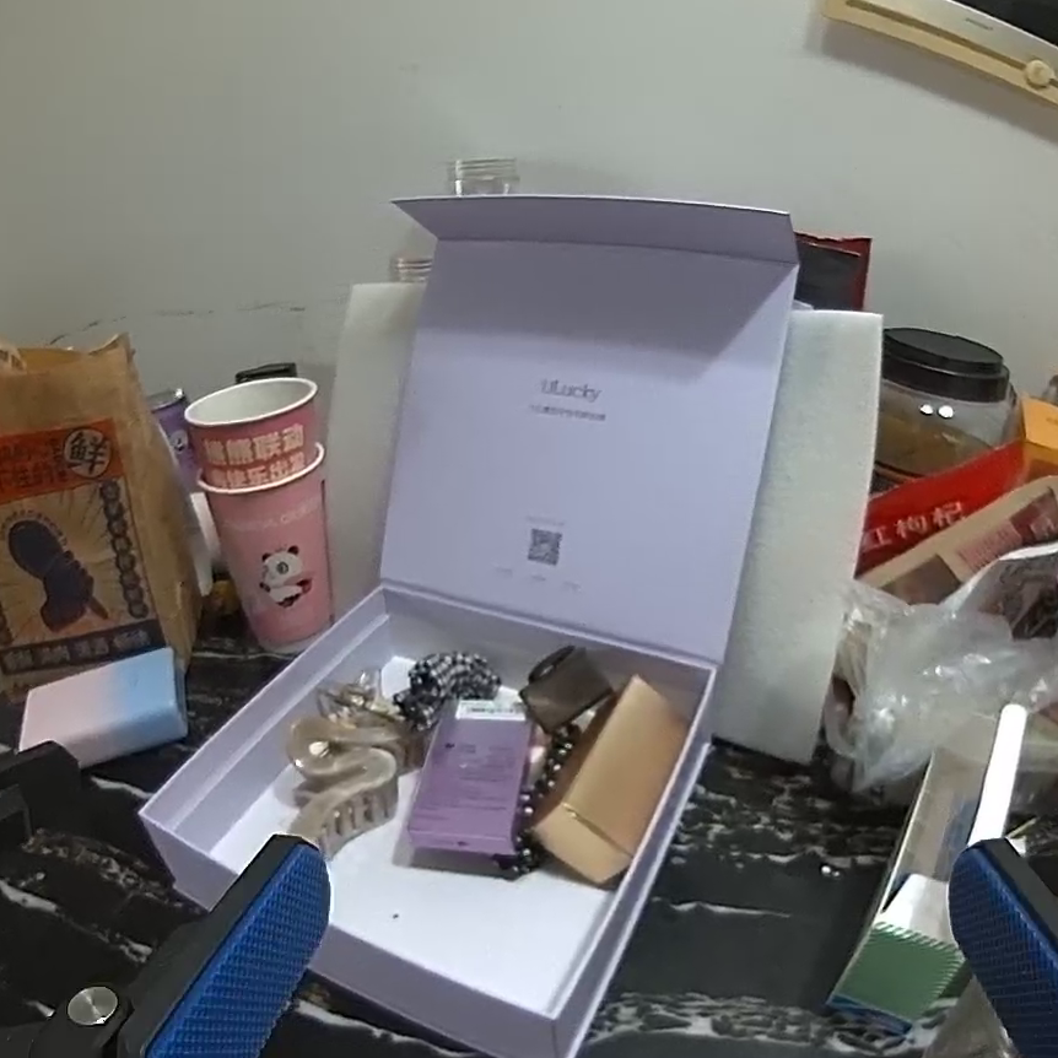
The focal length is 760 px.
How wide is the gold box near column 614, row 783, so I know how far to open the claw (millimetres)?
The width across the gold box near column 614, row 783 works out to 48 millimetres.
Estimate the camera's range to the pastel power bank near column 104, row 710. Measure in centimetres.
Relative to the camera, the pastel power bank near column 104, row 710 sits at a depth of 38.4 centimetres.
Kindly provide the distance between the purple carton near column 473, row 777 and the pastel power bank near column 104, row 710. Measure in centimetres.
Straight-line distance, the purple carton near column 473, row 777 to the pastel power bank near column 104, row 710: 25.4 centimetres.
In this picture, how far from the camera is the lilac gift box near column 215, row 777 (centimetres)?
The depth of the lilac gift box near column 215, row 777 is 34.5 centimetres.
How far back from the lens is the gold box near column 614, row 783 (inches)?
The gold box near column 614, row 783 sits 13.9 inches from the camera.
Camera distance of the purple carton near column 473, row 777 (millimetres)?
The purple carton near column 473, row 777 has a depth from the camera of 361 millimetres.
